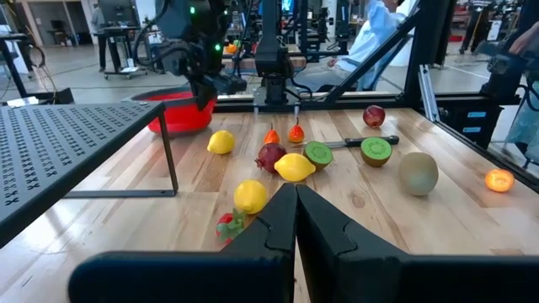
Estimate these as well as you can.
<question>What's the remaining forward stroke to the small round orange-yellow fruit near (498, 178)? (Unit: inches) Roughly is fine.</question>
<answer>10in.</answer>
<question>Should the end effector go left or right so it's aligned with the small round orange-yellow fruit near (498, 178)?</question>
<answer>Right.</answer>
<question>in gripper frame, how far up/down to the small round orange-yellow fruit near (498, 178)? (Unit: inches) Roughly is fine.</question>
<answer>Down: 4in.</answer>
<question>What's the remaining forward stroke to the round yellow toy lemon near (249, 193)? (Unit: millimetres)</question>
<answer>213mm.</answer>
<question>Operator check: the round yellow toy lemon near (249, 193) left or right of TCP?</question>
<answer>Left.</answer>
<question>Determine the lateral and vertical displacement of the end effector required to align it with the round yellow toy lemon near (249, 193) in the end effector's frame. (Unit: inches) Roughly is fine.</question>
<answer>Left: 2in, down: 4in.</answer>
